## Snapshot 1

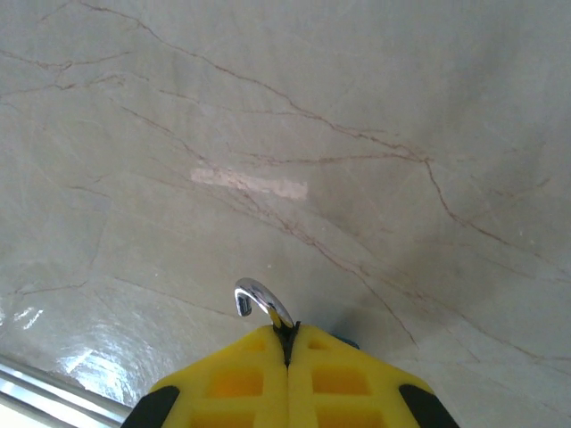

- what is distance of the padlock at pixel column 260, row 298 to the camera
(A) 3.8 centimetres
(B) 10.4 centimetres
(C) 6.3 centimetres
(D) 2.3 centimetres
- (B)
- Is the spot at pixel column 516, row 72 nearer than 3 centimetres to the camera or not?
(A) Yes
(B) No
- (B)
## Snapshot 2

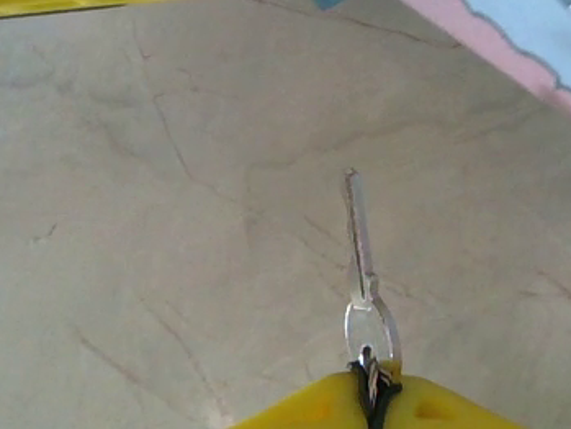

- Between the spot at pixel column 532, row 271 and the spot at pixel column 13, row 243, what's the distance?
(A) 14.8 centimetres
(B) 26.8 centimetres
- (A)
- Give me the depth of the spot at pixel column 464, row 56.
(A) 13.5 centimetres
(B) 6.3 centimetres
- (A)
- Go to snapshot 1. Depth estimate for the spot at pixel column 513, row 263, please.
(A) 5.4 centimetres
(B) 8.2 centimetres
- (B)
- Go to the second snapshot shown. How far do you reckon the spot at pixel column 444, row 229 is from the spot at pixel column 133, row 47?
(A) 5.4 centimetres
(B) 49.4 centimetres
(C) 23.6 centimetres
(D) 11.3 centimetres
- (D)
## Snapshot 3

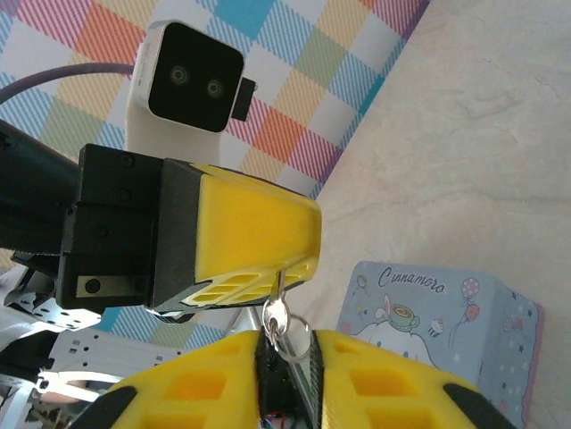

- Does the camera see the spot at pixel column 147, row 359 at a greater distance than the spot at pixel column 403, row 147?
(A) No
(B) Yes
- (A)
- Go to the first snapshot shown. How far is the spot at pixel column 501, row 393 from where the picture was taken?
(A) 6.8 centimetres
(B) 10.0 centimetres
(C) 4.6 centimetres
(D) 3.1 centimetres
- (B)
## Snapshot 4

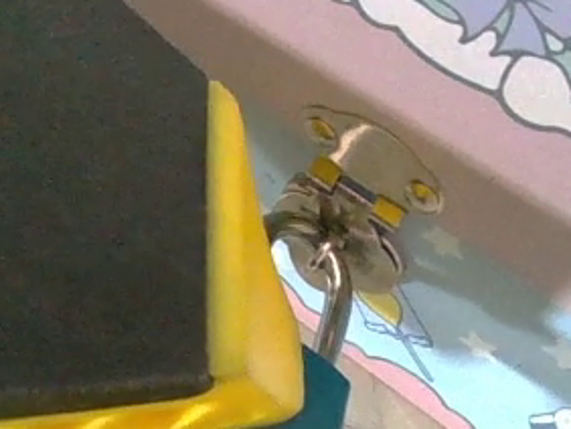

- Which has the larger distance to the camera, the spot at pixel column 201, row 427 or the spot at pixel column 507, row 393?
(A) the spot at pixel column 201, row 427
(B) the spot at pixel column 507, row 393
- (B)
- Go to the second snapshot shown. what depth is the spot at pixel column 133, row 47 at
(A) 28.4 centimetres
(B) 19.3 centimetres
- (B)
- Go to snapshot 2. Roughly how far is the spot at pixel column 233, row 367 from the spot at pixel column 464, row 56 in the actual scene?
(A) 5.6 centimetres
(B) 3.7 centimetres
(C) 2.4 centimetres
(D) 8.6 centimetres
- (D)
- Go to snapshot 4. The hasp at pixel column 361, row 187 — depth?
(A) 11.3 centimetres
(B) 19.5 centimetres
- (A)
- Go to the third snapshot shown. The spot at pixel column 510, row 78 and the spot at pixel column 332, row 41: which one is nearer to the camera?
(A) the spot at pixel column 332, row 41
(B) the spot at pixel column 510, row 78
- (B)
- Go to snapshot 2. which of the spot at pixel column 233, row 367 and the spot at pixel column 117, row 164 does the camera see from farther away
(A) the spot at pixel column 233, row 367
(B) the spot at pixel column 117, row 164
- (B)
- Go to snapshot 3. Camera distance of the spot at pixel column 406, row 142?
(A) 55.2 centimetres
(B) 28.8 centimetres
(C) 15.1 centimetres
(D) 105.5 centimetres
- (A)
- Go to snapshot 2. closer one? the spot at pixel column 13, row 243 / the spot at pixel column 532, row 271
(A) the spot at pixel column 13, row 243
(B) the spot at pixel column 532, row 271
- (B)
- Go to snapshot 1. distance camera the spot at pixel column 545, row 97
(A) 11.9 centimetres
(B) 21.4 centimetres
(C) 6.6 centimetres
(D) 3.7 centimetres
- (C)
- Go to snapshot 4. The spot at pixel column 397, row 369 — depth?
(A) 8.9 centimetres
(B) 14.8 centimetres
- (B)
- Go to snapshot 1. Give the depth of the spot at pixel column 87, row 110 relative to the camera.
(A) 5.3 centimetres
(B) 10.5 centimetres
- (B)
